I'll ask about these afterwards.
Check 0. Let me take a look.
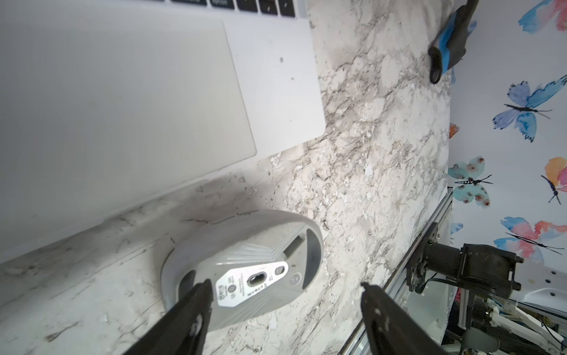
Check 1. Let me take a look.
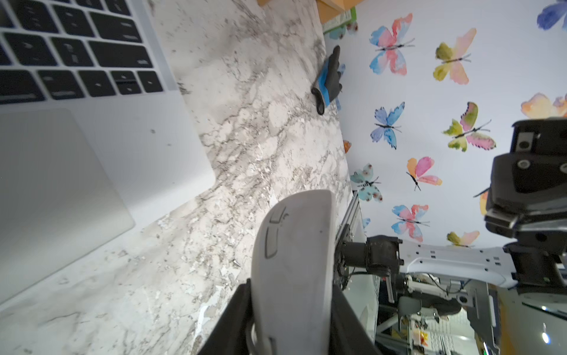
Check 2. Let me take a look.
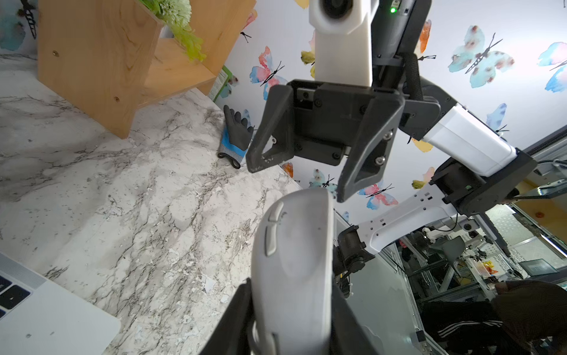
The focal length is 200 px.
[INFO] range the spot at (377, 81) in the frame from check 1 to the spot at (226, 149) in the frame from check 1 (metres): 0.61
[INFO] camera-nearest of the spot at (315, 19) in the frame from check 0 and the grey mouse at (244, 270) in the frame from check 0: grey mouse at (244, 270) in the frame from check 0
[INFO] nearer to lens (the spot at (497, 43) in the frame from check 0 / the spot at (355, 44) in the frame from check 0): spot at (355, 44) in the frame from check 0
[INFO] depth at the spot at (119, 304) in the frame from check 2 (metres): 0.25
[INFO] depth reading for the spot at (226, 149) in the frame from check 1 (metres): 0.25
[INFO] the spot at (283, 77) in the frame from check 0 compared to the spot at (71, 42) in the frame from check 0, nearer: spot at (71, 42) in the frame from check 0
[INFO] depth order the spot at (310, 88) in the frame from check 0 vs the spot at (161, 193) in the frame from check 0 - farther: spot at (310, 88) in the frame from check 0
